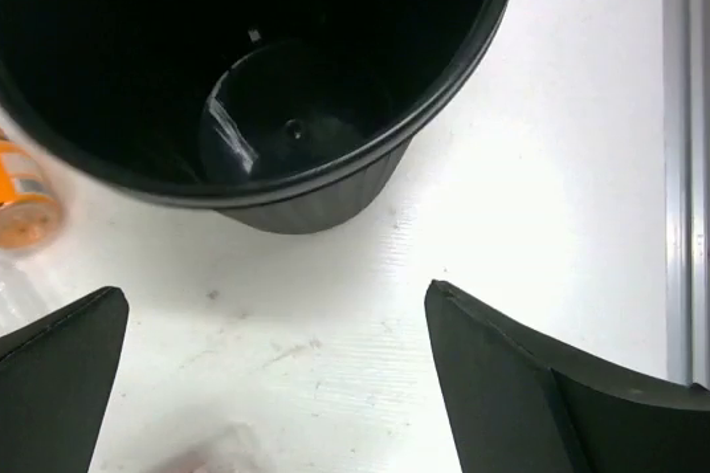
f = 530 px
If you kept only the pixel columns with index above width / 2, would the orange bottle @ (8, 194) still be visible?

No.

Which vertical edge of the frame is the closest one to the black bin @ (244, 61), left or right?

Left.

